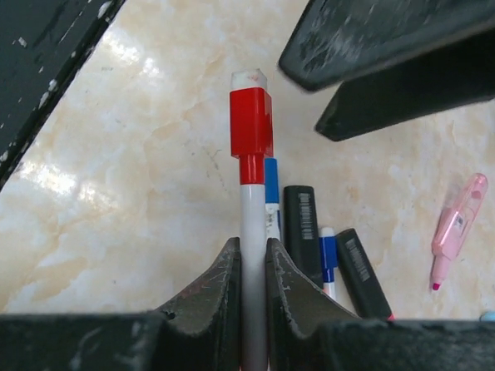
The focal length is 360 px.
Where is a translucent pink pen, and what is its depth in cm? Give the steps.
Pixel: (457, 215)
Edge pixels: (431, 274), (479, 173)
Apparent size = sqrt((479 - 431)^2 + (274 - 173)^2) = 112 px
True size ≈ 10.5 cm
Distance = focal length * true size / apparent size = 360 * 10.5 / 112 = 33.8 cm
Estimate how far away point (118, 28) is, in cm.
21.7
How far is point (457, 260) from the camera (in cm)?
34.9
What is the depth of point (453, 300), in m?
0.339
